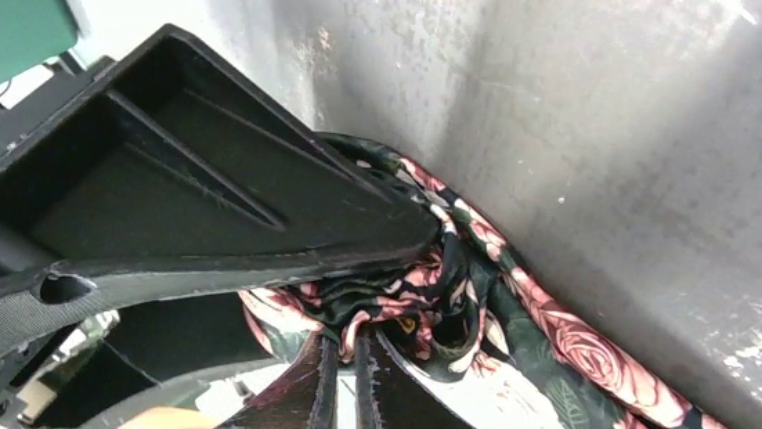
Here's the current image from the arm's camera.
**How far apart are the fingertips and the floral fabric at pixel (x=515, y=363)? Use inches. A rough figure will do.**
2

